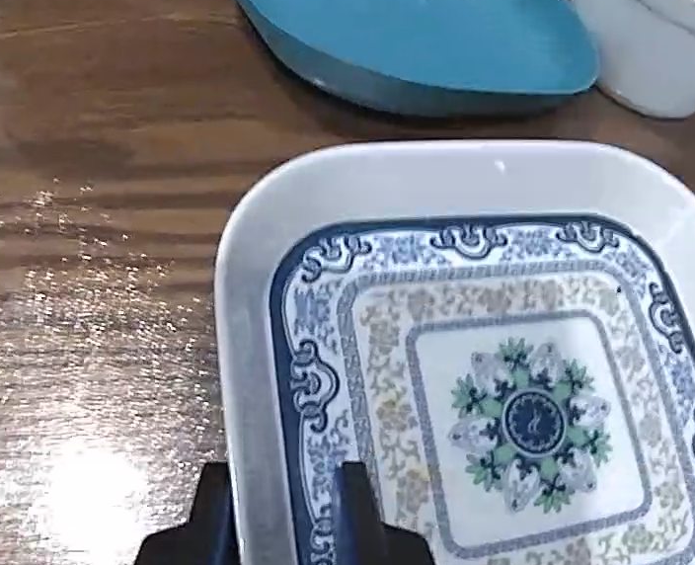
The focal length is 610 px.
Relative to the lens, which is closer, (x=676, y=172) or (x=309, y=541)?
(x=309, y=541)

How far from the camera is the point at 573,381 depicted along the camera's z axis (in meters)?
0.15

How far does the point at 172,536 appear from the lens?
0.09 meters

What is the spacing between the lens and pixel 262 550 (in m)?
0.11

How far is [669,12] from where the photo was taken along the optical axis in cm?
17.5

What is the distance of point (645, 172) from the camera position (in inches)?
6.53

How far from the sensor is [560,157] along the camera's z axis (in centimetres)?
16.4

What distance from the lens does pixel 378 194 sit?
15.9 cm

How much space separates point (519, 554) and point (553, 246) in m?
0.09

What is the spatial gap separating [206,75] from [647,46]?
0.520 ft

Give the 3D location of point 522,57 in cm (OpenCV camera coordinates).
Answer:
(6.9, -8.8, 21.8)

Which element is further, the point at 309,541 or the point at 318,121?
the point at 318,121

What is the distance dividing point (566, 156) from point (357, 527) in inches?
4.74

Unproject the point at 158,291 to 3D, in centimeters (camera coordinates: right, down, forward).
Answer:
(-4.7, 0.2, 14.7)

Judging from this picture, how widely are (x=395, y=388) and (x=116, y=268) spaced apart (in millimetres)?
77

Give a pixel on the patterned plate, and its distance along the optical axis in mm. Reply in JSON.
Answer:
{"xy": [498, 376], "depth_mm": 145}

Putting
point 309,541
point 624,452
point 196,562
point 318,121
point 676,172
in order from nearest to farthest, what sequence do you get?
1. point 196,562
2. point 309,541
3. point 624,452
4. point 318,121
5. point 676,172

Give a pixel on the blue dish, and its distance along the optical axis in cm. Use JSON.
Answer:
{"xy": [409, 1], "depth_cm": 22.8}

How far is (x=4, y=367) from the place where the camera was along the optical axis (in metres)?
0.13
